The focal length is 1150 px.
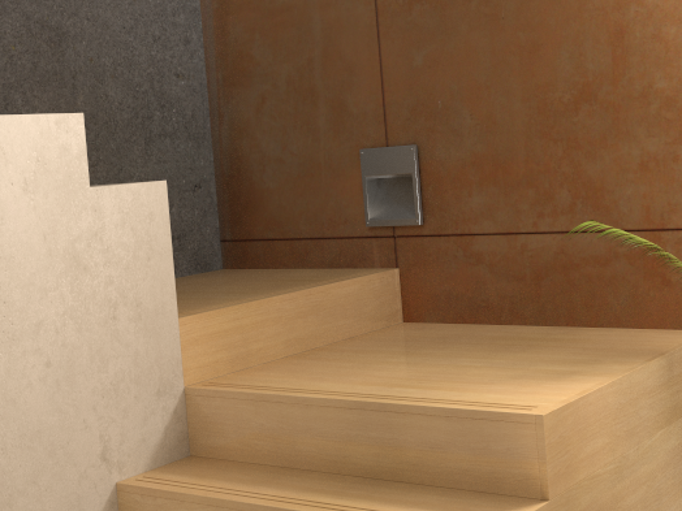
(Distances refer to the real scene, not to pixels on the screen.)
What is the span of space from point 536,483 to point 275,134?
1.98 m

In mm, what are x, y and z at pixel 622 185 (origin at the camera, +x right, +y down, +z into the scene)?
(813, -202, 3290)

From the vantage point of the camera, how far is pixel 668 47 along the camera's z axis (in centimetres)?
315

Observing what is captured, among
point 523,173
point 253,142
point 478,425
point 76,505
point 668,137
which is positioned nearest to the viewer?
point 478,425

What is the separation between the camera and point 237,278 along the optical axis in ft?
12.8

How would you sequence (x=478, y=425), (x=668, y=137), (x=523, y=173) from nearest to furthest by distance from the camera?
(x=478, y=425) < (x=668, y=137) < (x=523, y=173)

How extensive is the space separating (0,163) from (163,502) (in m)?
0.87

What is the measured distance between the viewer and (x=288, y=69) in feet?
13.1

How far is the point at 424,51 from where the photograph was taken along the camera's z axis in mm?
3647

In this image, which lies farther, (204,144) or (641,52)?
(204,144)

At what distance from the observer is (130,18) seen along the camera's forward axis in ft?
13.0

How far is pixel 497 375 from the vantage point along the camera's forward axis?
2844 millimetres

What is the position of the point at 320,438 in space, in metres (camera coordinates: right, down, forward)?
(-0.05, 0.43, 2.78)

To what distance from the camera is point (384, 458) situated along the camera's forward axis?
8.76 feet

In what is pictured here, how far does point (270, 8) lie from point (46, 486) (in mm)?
1961

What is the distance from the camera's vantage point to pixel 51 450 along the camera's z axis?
8.92ft

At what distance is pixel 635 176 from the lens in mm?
3260

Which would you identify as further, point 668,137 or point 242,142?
point 242,142

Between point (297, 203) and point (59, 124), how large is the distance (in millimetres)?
1415

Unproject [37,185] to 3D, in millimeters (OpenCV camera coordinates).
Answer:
(-698, -163, 2685)

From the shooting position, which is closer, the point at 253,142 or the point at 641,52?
the point at 641,52

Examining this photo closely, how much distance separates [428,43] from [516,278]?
0.80 m

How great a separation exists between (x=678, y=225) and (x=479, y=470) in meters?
1.09
